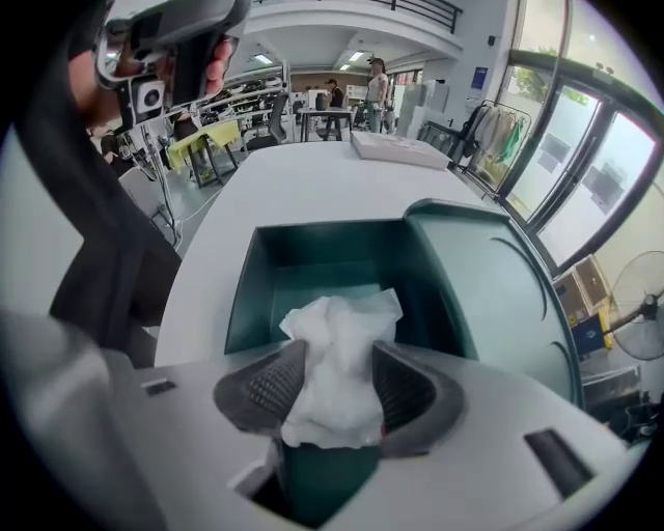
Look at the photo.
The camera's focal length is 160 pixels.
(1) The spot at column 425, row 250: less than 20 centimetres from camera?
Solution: yes
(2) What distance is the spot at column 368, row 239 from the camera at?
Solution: 14.7 centimetres.
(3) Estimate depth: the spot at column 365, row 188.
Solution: It's 26.6 centimetres away.
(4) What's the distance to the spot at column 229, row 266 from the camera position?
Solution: It's roughly 16.0 centimetres from the lens.
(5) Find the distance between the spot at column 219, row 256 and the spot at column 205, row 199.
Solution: 209.7 centimetres
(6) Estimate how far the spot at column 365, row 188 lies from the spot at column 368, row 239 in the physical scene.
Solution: That's roughly 16.6 centimetres.
